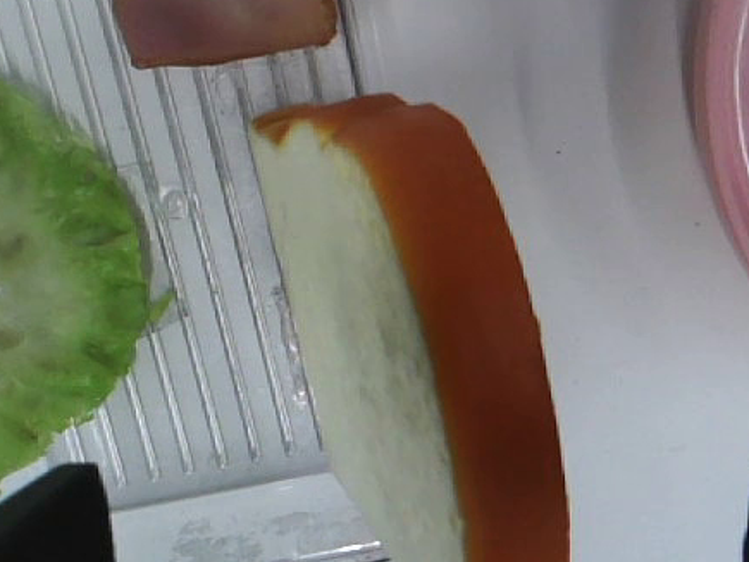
Where's the lettuce seen at (14, 302) relative to the claw, left or right? Format: JSON -> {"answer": "left"}
Does the TCP fall short of the lettuce seen at (14, 302) after 2 inches along its heading? Format: JSON -> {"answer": true}
how far in front of the tool tip is the bread slice seen at (408, 299), along the approach
Measure in inches. Format: JSON -> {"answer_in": 0.7}
the move, not forward, that aims the claw at the bread slice seen at (408, 299) (inches)? Format: JSON Positive means right and up. -> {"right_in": -0.1, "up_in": 1.0}
